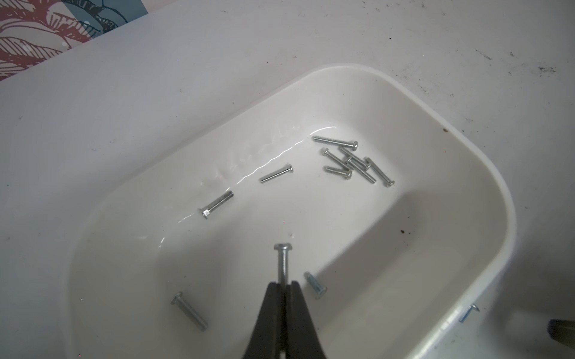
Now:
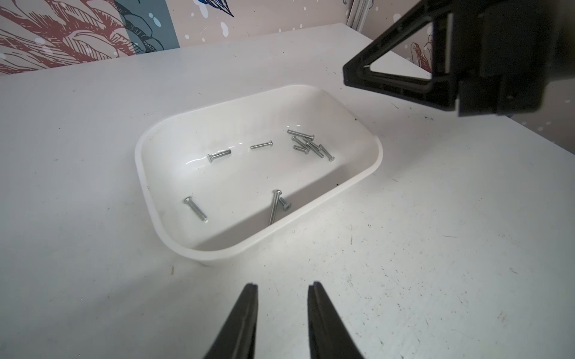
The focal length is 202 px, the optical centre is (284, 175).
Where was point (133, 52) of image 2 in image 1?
[87, 36]
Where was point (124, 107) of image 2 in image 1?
[84, 133]
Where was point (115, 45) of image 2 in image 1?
[60, 32]
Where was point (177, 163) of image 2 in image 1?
[156, 231]
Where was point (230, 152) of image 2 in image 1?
[231, 195]
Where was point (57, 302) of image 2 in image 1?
out of view
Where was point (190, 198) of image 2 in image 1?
[179, 298]
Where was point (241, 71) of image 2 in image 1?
[235, 36]
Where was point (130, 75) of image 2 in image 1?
[87, 77]
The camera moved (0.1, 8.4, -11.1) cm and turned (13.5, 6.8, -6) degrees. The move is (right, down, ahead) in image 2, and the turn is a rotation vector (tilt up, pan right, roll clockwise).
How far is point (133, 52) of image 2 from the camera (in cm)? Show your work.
In image 1: (87, 36)
Lens distortion: small, but non-square pixels can throw off triangulation
Estimated depth: about 41.5 cm
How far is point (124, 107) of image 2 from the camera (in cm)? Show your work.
In image 1: (84, 133)
Lens distortion: small
Without the rotation = (84, 133) rotated by (-13.5, -6.8, 6) degrees = (43, 155)
Parallax in x = 43 - 124 = -81 px
Pixels from centre = 43 - 284 = -241 px
Depth = (focal length * move right - pixels from centre * move ahead) / parallax = (202 * 0.1 - (-241) * (-11.1)) / (-81) = (20.2 - 2675.1) / (-81) = -2654.9 / (-81) = 32.8 cm
